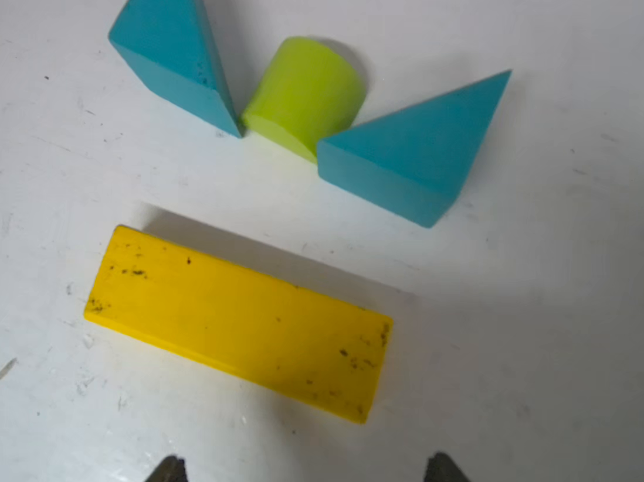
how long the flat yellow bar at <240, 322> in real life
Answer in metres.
It comes to about 0.090m.

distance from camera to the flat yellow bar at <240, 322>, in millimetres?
The camera is 117mm from the flat yellow bar at <240, 322>.

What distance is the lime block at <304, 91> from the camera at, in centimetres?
The camera is 12.6cm from the lime block at <304, 91>.

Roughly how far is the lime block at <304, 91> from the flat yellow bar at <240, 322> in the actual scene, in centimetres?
I get 7.0cm.

